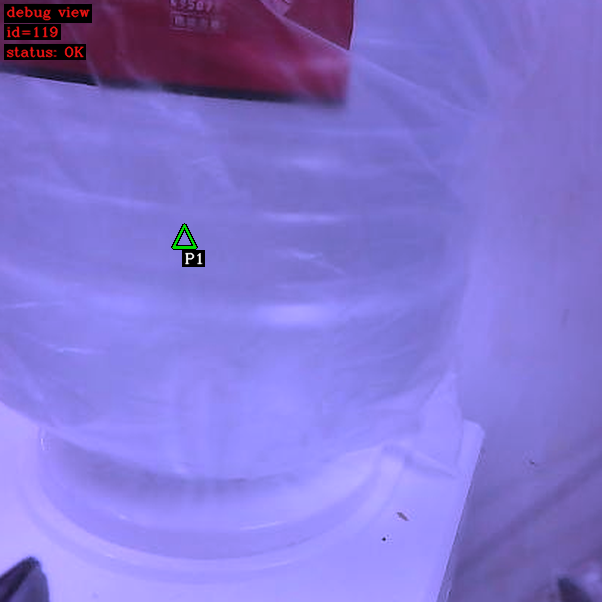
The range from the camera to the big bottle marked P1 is 23 cm.
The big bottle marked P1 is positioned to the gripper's left.
